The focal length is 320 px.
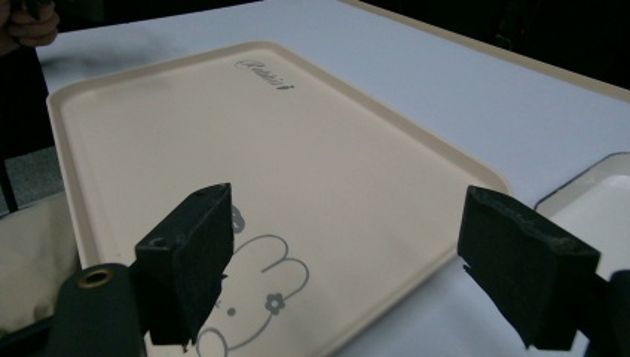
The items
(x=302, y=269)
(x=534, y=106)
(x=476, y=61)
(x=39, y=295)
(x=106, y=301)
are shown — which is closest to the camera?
(x=106, y=301)

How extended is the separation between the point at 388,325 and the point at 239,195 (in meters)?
0.134

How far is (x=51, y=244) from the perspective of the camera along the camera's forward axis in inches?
13.07

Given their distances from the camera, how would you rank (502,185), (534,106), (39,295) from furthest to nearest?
(534,106), (39,295), (502,185)

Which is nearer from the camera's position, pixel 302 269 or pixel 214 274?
pixel 214 274

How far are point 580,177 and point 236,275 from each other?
0.272 metres

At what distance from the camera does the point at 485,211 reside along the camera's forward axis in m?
0.086

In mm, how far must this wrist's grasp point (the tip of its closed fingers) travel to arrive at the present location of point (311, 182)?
139

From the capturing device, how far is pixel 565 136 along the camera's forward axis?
30.0 centimetres

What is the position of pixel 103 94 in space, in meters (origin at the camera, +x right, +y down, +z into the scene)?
(-0.235, -0.093, 0.356)

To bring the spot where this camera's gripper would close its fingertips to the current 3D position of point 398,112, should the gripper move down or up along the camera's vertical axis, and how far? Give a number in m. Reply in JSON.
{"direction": "up", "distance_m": 0.068}

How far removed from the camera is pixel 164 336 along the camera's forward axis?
0.069m

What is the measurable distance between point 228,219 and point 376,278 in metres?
0.126

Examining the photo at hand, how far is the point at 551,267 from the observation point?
0.216 ft

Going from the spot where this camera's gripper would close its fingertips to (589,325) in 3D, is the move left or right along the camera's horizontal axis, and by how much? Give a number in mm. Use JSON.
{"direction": "right", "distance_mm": 46}

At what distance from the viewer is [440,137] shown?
276 mm

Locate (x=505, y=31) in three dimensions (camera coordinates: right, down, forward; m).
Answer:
(0.812, -0.620, 1.359)

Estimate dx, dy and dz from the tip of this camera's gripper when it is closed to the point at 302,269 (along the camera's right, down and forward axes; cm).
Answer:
(-1.6, 4.9, 8.3)

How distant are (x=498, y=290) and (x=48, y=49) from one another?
1.941 ft

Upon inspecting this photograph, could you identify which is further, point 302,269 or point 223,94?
point 223,94

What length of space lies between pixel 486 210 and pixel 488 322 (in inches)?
4.90

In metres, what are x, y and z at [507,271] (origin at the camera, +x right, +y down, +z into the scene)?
(0.047, 0.023, 0.079)

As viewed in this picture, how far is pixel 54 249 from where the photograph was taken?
32.8 cm

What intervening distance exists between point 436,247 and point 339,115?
165 millimetres

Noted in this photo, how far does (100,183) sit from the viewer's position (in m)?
0.253

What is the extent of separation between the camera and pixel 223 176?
0.844 feet
